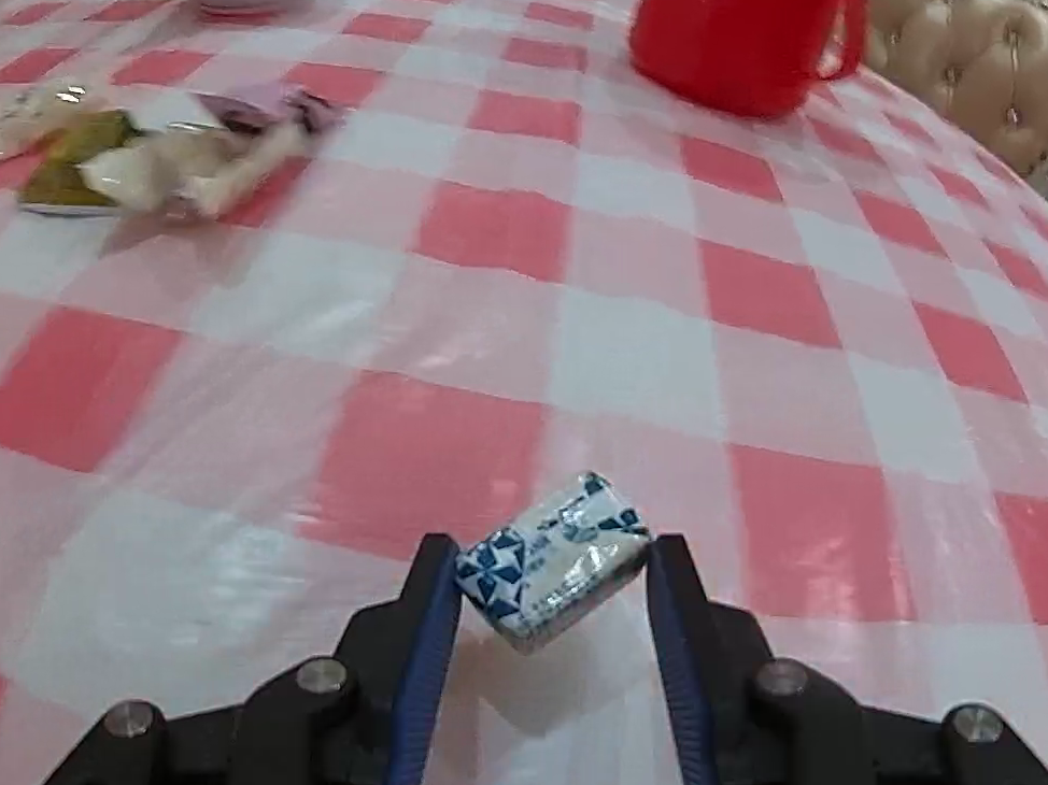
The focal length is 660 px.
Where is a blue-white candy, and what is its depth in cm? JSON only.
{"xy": [555, 556], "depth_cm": 11.9}
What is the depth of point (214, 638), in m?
0.120
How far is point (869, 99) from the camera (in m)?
0.541
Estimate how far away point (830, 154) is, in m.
0.391
